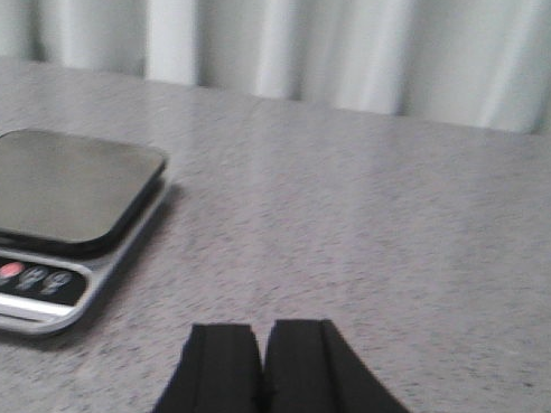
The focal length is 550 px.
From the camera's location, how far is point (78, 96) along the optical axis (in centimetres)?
63.9

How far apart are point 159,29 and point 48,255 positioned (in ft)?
1.459

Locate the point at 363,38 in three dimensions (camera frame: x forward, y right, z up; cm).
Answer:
(67.8, 10.6, 20.3)

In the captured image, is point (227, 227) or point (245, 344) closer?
point (245, 344)

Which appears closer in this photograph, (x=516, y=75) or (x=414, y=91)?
(x=516, y=75)

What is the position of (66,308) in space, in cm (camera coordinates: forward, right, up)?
(29.5, -11.3, -5.5)

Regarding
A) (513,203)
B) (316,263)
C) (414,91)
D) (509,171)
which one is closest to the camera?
(316,263)

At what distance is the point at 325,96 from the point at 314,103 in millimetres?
30

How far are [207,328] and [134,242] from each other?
301 millimetres

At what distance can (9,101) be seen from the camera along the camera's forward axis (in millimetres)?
604

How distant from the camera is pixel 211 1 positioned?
2.237 ft

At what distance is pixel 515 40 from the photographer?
0.640 m

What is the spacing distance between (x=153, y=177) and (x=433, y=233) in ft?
0.741

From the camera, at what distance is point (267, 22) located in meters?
0.670

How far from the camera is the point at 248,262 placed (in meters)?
0.387

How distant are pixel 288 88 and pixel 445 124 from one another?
0.197 m

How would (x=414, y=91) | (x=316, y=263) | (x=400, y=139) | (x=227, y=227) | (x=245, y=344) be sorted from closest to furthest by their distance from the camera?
(x=245, y=344)
(x=316, y=263)
(x=227, y=227)
(x=400, y=139)
(x=414, y=91)

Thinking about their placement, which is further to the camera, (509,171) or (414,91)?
(414,91)

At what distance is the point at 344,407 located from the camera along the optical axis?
8.2 cm

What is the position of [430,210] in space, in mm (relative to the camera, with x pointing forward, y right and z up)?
(482, 133, -4)

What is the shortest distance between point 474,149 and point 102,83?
448 millimetres

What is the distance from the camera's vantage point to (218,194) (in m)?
0.469

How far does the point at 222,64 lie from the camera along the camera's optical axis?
72.2 cm
